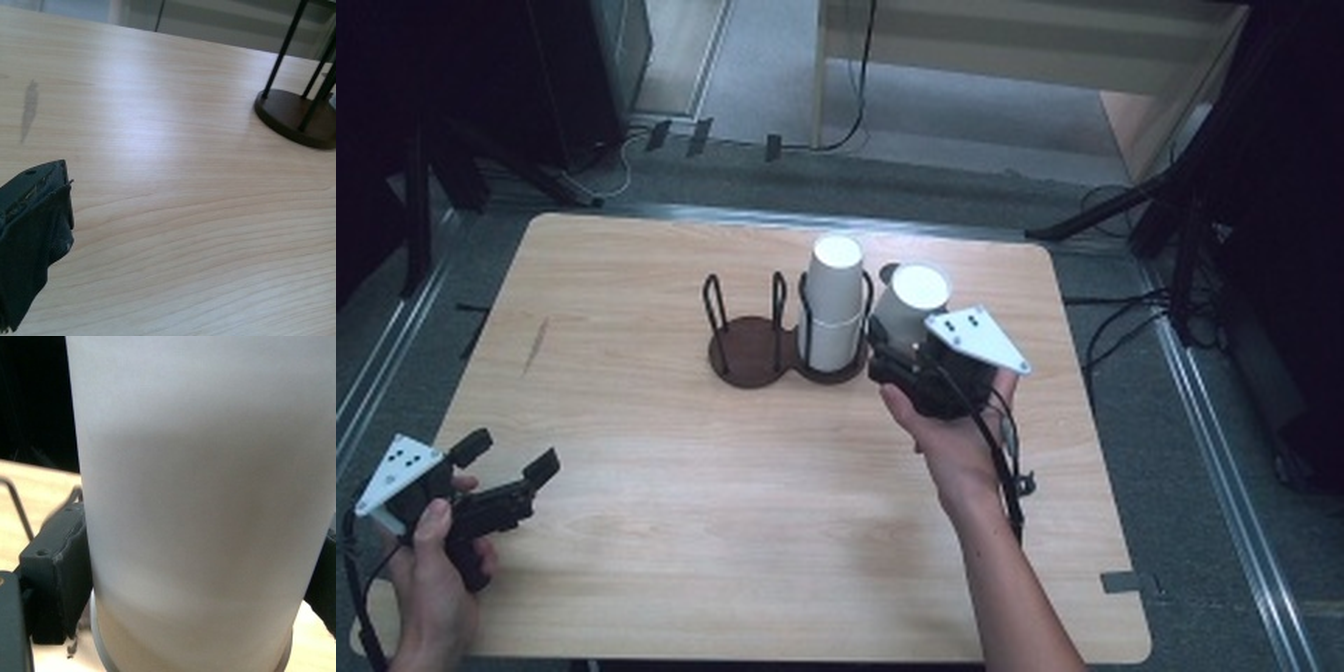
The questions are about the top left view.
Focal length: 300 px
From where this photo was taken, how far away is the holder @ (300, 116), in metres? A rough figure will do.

approximately 0.33 metres

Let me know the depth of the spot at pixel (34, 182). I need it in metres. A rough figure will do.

approximately 0.08 metres

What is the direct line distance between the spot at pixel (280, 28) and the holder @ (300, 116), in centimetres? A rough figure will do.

approximately 163 centimetres

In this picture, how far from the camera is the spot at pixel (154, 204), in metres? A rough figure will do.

approximately 0.20 metres

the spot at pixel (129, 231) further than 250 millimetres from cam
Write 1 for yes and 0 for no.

0

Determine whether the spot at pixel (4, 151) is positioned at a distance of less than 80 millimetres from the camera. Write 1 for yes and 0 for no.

0

